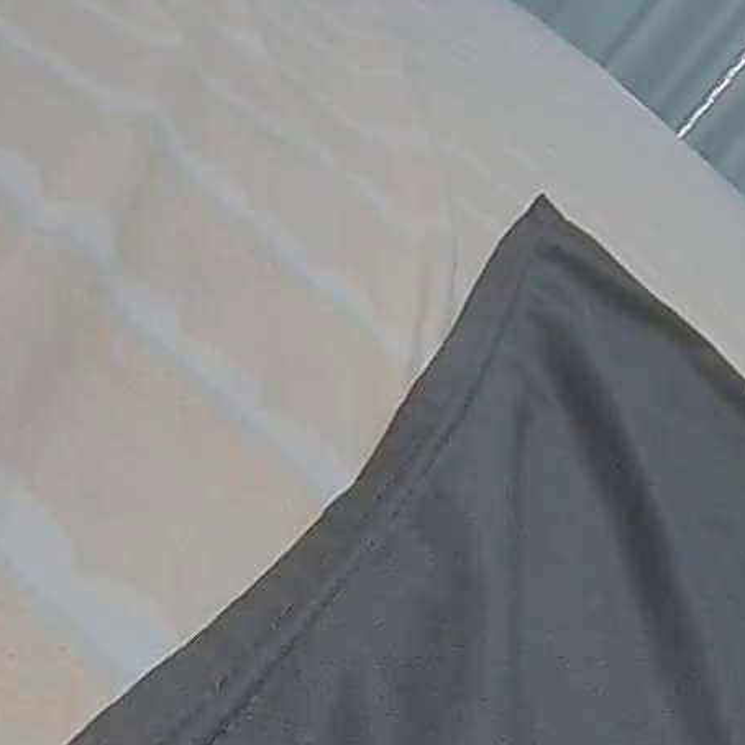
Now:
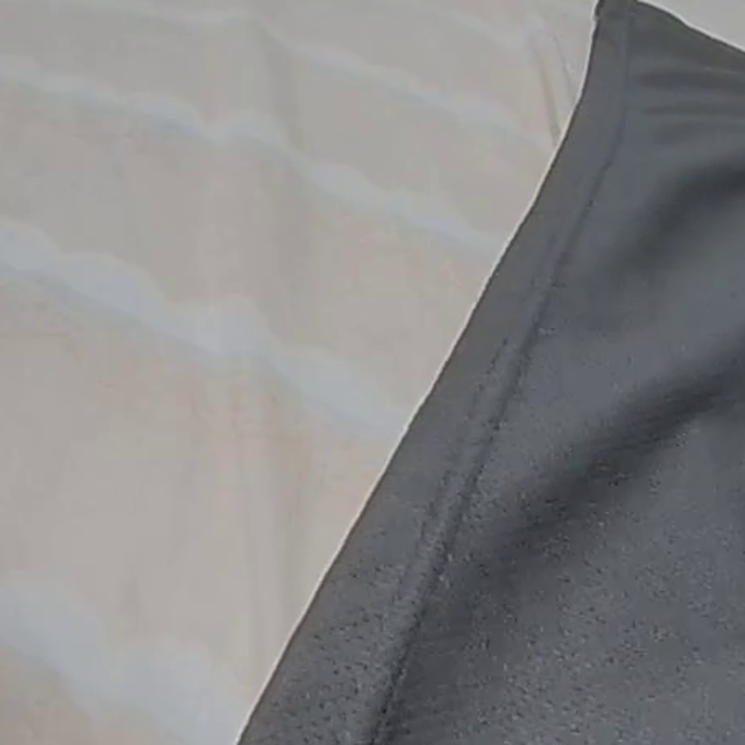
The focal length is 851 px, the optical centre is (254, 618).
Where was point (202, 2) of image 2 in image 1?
[119, 80]
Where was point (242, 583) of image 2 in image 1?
out of view
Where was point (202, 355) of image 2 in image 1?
out of view
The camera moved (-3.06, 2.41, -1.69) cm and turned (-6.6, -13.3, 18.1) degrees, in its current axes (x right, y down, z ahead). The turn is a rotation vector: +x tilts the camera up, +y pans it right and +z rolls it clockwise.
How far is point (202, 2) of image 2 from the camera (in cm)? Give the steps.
Match in image 1: (119, 80)
Lens distortion: too large to triangulate
Depth by eye ≈ 28.0 cm
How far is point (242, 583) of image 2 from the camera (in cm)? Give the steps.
Match in image 1: out of view, so can't triangulate
Depth by eye ≈ 15.3 cm
